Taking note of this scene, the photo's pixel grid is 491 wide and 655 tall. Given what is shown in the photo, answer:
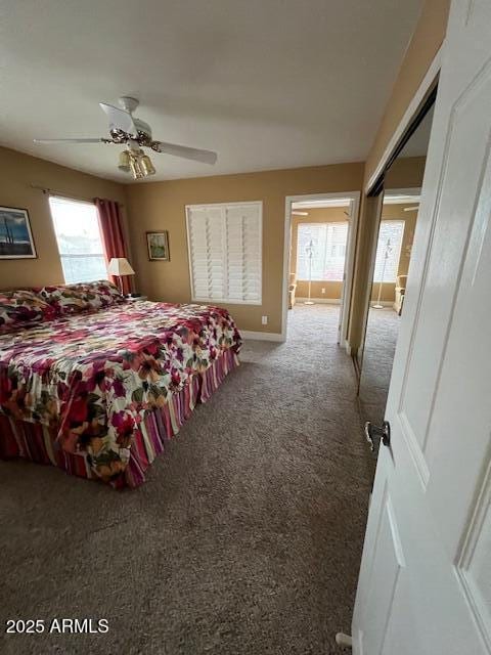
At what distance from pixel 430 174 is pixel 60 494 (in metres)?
2.29

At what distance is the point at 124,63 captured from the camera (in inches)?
62.7

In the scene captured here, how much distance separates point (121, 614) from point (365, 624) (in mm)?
953

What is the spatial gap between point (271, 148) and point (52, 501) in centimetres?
353

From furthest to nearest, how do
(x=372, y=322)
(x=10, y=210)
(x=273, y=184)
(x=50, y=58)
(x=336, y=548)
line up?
(x=273, y=184) > (x=10, y=210) > (x=372, y=322) > (x=50, y=58) > (x=336, y=548)

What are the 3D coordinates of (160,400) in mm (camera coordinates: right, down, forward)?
(-585, 501, 1807)

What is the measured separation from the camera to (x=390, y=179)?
78.1 inches

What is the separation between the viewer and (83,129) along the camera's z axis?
2.47 metres

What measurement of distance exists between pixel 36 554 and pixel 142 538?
499 millimetres

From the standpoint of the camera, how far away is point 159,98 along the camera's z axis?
6.40 ft

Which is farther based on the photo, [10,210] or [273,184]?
[273,184]

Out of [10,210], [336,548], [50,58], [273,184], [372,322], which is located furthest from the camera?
[273,184]

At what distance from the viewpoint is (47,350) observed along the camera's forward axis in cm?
179

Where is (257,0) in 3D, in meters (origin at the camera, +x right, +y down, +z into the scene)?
(0.05, -1.50, 1.21)

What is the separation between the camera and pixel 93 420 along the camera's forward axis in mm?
1521

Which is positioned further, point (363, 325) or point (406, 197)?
point (363, 325)

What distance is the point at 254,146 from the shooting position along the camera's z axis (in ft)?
9.21

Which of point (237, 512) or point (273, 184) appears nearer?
point (237, 512)

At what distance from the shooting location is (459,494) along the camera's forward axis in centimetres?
39

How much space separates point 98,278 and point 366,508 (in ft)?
13.8

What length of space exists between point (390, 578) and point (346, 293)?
3.41 metres

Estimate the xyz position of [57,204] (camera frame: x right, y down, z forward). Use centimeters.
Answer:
(-237, -156, 333)

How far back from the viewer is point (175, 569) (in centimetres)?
123
